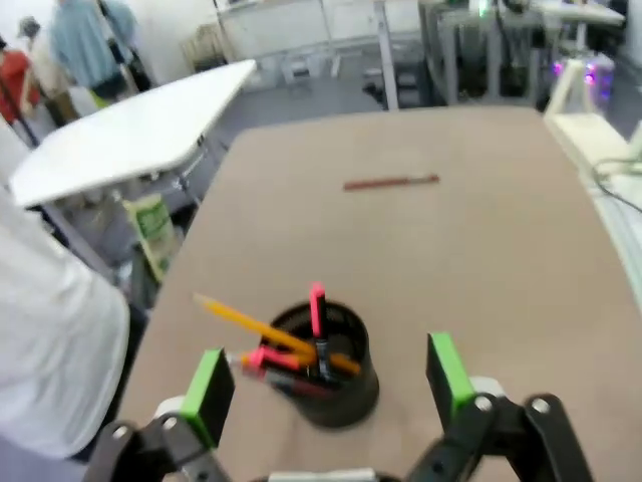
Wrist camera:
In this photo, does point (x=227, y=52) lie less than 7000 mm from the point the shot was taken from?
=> Yes.
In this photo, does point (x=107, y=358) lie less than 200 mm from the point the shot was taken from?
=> No.
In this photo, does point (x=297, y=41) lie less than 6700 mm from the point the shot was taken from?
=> Yes.
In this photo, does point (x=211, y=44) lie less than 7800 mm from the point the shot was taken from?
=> Yes.
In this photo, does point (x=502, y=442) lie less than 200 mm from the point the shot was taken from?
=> Yes.
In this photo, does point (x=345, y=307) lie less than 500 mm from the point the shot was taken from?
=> Yes.
